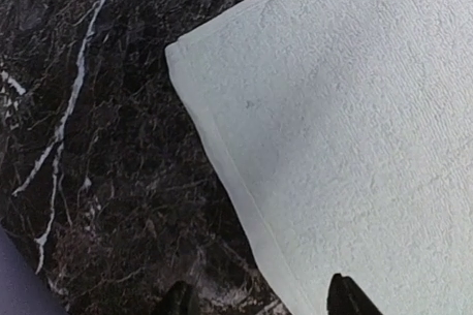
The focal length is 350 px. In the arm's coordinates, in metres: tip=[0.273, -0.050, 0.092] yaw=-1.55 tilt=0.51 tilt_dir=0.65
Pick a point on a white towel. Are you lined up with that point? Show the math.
White towel: at (391, 106)
Spot straight below the gripper: (311, 215)
Gap right in the picture: about 0.038 m
Gap up in the picture: about 0.053 m
Picture right, in the arm's axes = (cos(yaw), sin(yaw)) = (cos(-1.55), sin(-1.55)) = (0.021, -1.000)
Picture up, in the arm's axes = (-sin(yaw), cos(yaw)) = (1.000, 0.021)
Move = gap right * picture right + gap up * picture up = 0.038 * (0.021, -1.000) + 0.053 * (1.000, 0.021) = (0.054, -0.037) m
Target = tip + move = (0.273, -0.050) + (0.054, -0.037) = (0.327, -0.087) m
Distance to move = sqrt(0.054^2 + (-0.037)^2) = 0.065 m
Lined up (within 0.02 m)? 0.065 >= 0.02, so no
